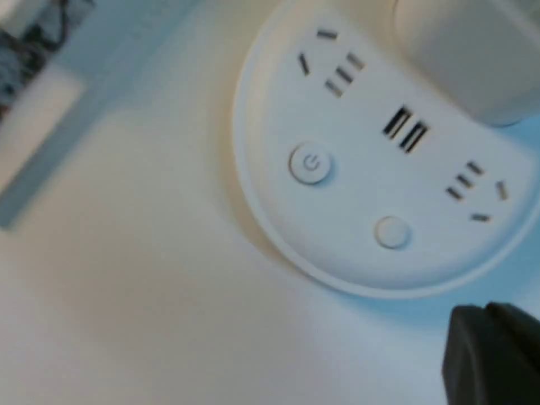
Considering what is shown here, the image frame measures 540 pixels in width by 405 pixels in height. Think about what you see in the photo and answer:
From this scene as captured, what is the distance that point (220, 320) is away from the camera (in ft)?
0.724

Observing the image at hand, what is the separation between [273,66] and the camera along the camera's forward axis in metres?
0.187

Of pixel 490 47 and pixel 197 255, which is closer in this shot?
pixel 490 47

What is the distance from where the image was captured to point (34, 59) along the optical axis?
0.206 meters

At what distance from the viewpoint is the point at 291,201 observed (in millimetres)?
190

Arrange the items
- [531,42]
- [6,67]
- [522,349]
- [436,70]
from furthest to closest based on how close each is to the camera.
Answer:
[6,67], [436,70], [531,42], [522,349]

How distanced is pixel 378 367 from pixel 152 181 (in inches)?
5.07

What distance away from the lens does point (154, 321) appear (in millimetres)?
218

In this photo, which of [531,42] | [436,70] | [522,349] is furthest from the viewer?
[436,70]

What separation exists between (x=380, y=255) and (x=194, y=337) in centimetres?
8.7

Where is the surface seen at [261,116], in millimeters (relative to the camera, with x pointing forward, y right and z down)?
(188, -3, -32)

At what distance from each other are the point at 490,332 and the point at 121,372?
0.533ft

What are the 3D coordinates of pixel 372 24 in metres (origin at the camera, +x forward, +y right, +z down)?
(0.188, 0.038, -0.066)

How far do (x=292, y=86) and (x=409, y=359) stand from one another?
0.436ft

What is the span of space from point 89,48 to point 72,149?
0.042 meters

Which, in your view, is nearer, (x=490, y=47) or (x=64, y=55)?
(x=490, y=47)

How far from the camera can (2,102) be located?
0.678 ft

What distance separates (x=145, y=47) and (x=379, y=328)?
6.21 inches

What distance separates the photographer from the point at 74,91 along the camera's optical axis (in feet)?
0.691

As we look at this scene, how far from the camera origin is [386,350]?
0.748ft

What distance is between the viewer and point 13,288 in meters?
0.212

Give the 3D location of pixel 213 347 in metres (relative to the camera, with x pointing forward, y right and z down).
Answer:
(0.220, -0.024, 0.062)
